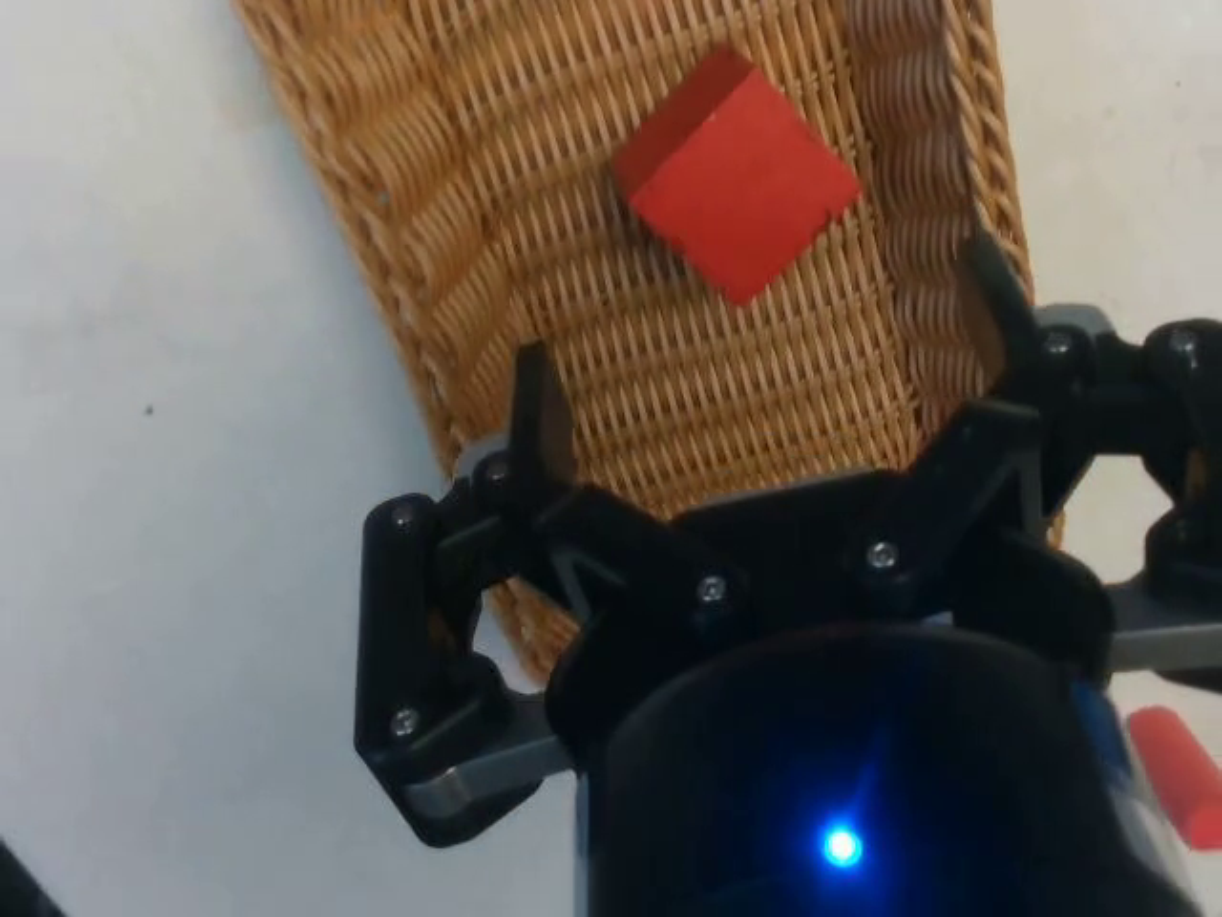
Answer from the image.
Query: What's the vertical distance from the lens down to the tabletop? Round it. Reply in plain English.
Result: It's 15 inches up.
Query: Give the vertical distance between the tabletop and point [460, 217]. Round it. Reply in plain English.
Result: It's 1 inch up.
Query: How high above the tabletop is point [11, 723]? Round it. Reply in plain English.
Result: It's 0 inches up.
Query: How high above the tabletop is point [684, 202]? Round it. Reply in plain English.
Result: Its height is 3 inches.
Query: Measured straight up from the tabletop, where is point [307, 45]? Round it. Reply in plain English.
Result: It's 2 inches up.
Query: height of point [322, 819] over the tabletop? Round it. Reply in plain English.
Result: Its height is 0 inches.
